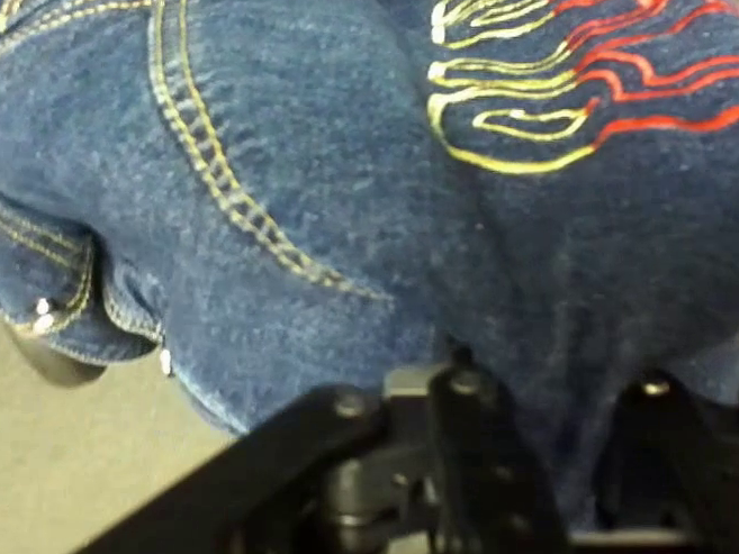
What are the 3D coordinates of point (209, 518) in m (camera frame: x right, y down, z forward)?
(-0.019, 0.028, 0.097)

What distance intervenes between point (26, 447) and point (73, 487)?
0.111 m

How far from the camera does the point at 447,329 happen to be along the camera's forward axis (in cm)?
13.2

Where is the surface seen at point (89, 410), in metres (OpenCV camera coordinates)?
(-0.456, 0.217, 1.337)

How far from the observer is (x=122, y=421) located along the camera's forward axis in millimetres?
1358

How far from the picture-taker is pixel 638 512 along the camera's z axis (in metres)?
0.106

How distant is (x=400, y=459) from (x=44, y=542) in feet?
4.905

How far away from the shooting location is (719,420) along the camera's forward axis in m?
0.118

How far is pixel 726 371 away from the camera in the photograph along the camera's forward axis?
0.132 meters

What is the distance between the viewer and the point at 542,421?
139 mm

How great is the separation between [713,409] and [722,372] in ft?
0.042

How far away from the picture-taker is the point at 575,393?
0.132m

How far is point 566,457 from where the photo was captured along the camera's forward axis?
0.136 metres

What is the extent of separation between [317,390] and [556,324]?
1.50 inches

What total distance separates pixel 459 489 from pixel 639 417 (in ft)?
0.111

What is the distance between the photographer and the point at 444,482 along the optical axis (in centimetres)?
9.9

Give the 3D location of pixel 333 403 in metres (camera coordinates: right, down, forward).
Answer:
(-0.005, 0.018, 0.119)
